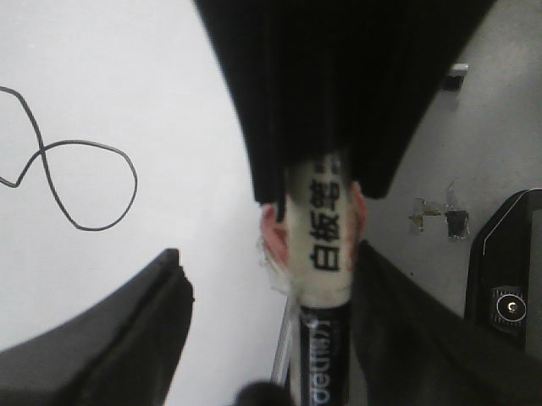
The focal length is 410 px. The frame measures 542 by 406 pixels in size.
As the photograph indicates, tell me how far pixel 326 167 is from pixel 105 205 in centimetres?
27.7

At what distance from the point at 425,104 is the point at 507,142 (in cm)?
125.3

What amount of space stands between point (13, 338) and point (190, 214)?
0.153m

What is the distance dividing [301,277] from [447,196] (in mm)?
1159

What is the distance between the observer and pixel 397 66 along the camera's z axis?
0.072 m

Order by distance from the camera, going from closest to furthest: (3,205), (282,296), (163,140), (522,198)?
(3,205) → (163,140) → (282,296) → (522,198)

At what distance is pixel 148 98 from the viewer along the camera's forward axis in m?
0.345

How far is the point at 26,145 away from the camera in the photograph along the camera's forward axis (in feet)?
0.963

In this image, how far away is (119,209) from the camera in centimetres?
32.8

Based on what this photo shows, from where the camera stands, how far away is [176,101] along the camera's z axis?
36.0 cm

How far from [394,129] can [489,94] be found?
1.326 m

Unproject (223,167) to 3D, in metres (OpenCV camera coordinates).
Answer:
(-0.045, -0.015, 0.385)

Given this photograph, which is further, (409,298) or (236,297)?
(236,297)

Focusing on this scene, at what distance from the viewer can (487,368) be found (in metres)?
0.066

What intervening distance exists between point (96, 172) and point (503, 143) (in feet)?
3.783

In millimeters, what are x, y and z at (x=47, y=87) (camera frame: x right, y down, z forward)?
(-162, -70, 303)

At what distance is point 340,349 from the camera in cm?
10.3

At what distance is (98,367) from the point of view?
2.63 inches

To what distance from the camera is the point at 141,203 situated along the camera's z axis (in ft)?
1.109

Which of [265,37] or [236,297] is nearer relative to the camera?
[265,37]

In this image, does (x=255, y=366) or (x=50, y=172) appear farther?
(x=255, y=366)

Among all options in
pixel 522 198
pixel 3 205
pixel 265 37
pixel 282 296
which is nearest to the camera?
pixel 265 37

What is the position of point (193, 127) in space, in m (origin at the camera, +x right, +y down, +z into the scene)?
(-0.069, -0.051, 0.368)
